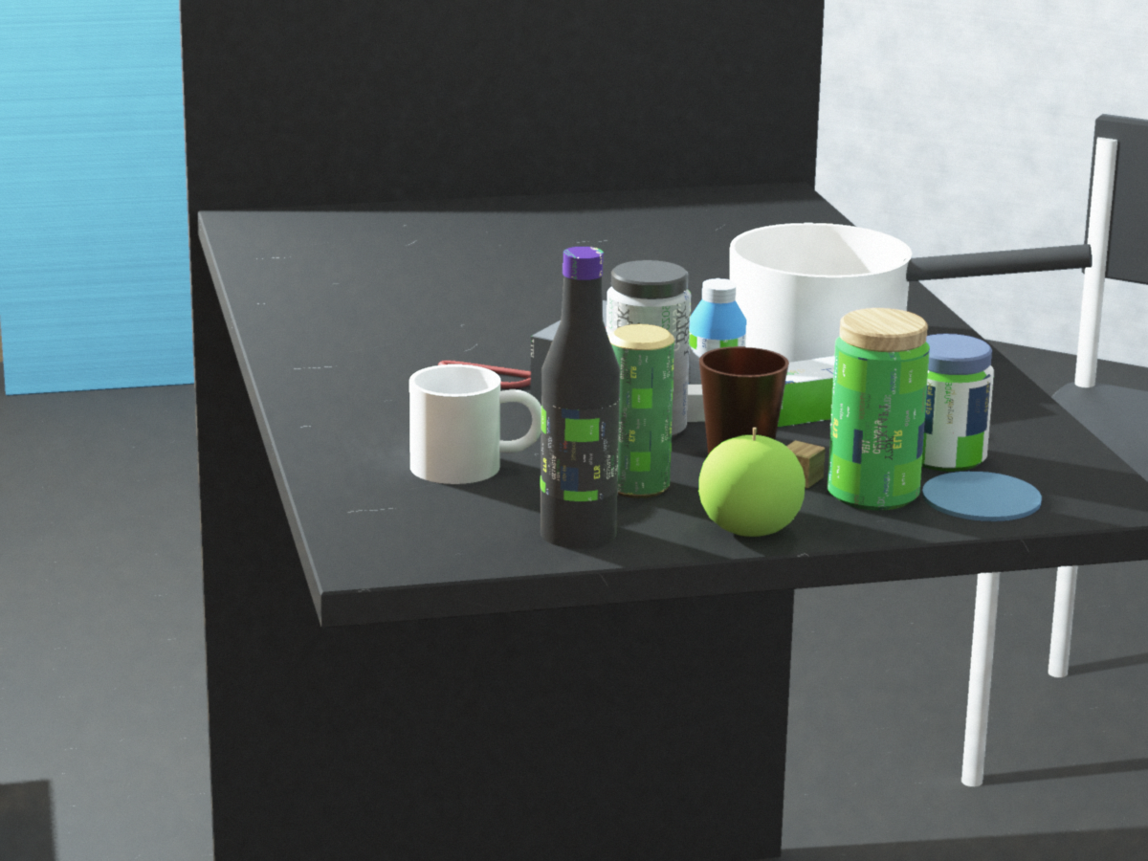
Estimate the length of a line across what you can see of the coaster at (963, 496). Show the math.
Real size ~ 9.7 cm
Opposite edges: (922, 496), (1040, 496)
Apparent size = 1040 - 922 = 118 px
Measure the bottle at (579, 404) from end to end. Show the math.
Real size ~ 23.7 cm
Opposite edges: (578, 548), (582, 247)
Apparent size = sqrt((582 - 578)**2 + (548 - 247)**2) = 301 px
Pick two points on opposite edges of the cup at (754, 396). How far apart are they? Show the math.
Real size ~ 6.6 cm
Opposite edges: (703, 402), (783, 394)
Apparent size = sqrt((783 - 703)**2 + (402 - 394)**2) = 80 px
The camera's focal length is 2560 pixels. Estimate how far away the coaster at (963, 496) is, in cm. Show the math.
Depth = focal length * real size / apparent size = 2560 * 9.7 / 118 = 210.4 cm
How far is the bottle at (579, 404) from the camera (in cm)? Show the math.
Depth = focal length * real size / apparent size = 2560 * 23.7 / 301 = 201.6 cm
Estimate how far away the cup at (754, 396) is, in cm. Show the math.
Depth = focal length * real size / apparent size = 2560 * 6.6 / 80 = 211.2 cm
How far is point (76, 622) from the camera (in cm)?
393.3
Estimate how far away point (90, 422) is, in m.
4.727
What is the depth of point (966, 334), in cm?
248.2
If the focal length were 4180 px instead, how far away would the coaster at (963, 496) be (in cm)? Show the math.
Depth = focal length * real size / apparent size = 4180 * 9.7 / 118 = 343.6 cm
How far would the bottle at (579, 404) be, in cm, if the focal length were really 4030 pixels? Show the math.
Depth = focal length * real size / apparent size = 4030 * 23.7 / 301 = 317.3 cm
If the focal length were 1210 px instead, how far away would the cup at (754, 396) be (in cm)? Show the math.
Depth = focal length * real size / apparent size = 1210 * 6.6 / 80 = 99.8 cm
